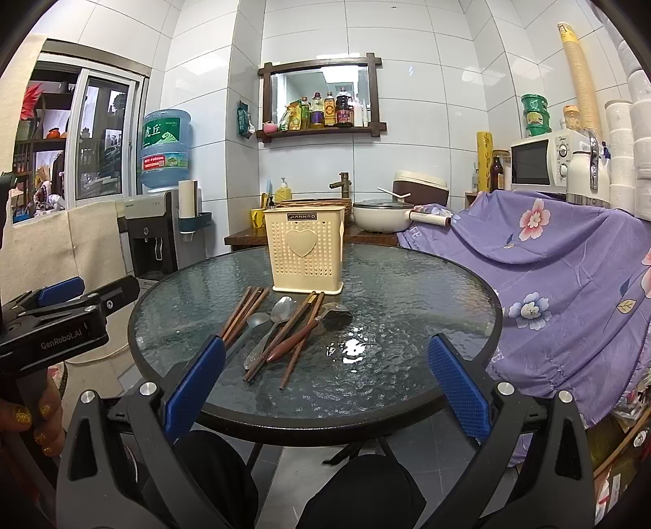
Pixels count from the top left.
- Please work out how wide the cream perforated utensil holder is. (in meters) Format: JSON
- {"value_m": 0.135}
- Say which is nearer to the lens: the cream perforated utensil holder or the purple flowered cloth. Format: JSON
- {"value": "cream perforated utensil holder"}
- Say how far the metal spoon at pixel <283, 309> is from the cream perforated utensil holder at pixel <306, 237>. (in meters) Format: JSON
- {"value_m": 0.134}
